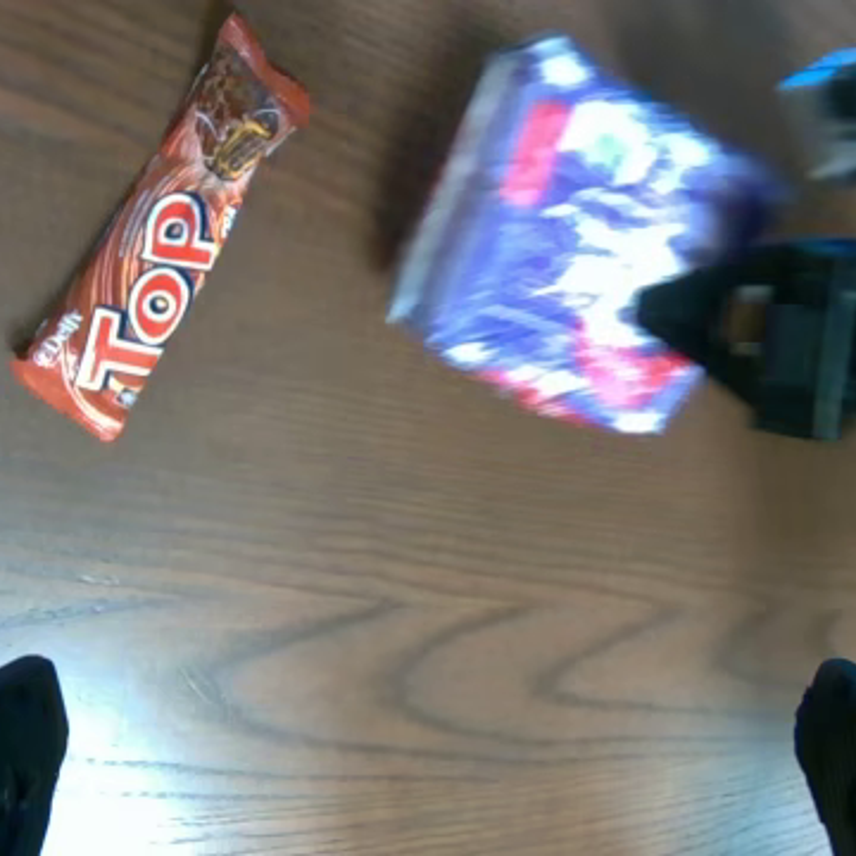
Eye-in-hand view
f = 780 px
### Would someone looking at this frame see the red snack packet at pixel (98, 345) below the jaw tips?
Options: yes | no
no

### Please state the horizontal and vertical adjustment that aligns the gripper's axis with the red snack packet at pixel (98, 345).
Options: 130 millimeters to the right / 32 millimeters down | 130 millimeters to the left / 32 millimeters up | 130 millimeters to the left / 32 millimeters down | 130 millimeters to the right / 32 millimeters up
130 millimeters to the left / 32 millimeters down

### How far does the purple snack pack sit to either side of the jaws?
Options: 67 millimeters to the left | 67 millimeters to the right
67 millimeters to the right

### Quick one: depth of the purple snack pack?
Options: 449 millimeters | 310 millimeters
310 millimeters

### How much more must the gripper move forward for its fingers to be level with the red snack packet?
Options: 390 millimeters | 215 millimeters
215 millimeters

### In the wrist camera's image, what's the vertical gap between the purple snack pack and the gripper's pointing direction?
19 millimeters up

